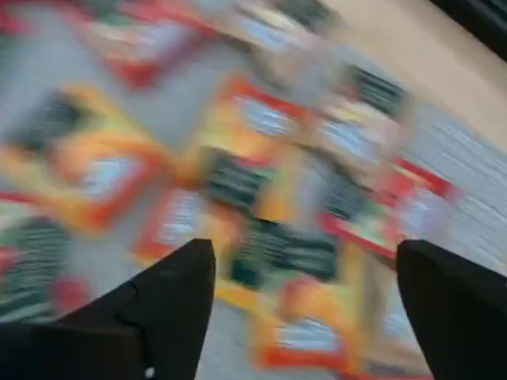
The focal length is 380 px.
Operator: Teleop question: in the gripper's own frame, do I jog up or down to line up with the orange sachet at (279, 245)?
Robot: down
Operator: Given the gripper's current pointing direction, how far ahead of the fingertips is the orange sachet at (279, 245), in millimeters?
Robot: 96
